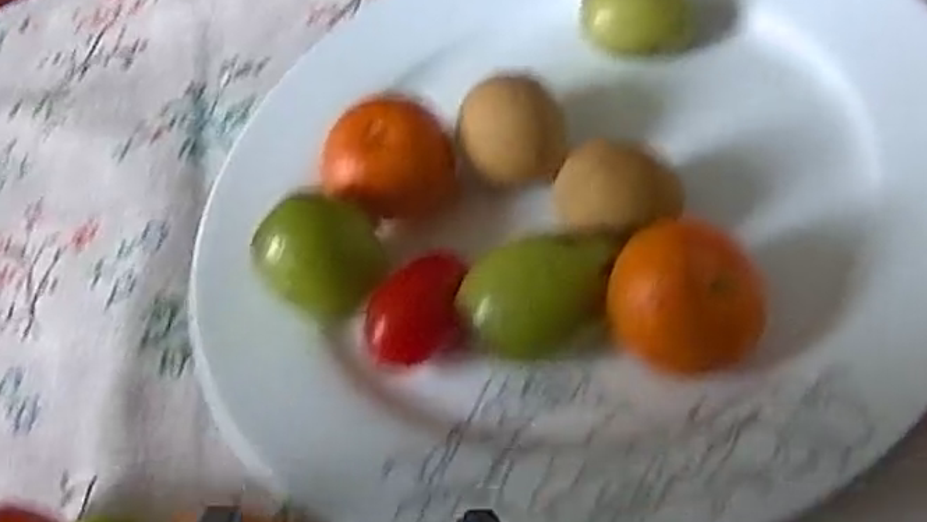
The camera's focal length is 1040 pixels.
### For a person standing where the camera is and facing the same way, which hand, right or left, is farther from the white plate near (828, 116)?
left

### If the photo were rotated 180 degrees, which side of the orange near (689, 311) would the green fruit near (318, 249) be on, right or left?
right

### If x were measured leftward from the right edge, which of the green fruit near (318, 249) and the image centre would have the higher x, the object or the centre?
the object

